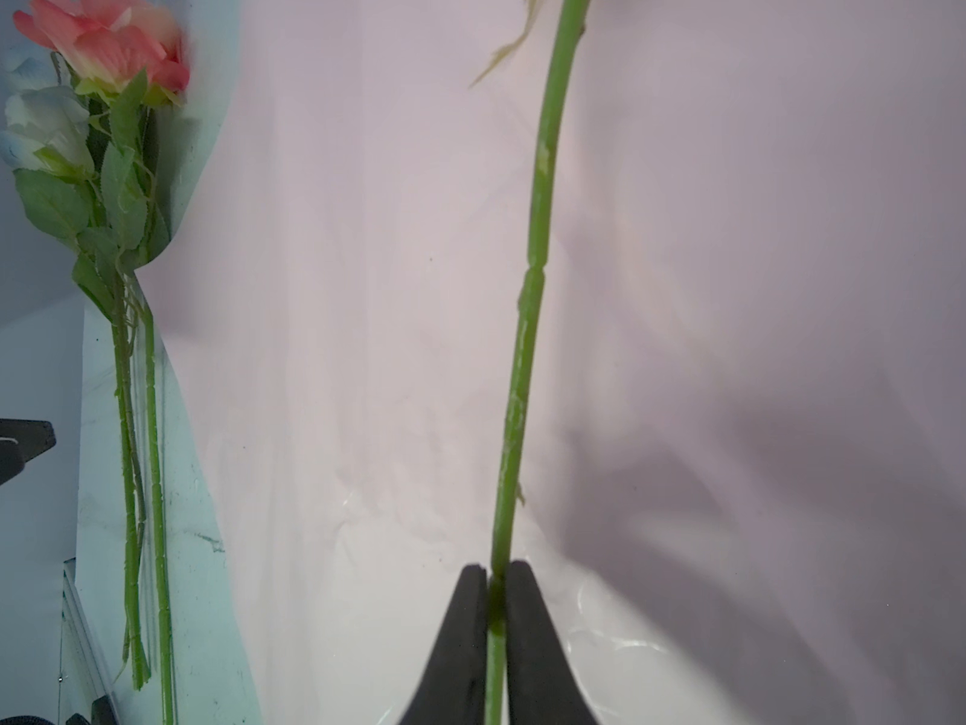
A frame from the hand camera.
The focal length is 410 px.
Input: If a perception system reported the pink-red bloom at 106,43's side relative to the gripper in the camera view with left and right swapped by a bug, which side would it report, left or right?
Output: right
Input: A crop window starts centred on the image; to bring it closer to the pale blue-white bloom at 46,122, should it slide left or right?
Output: left
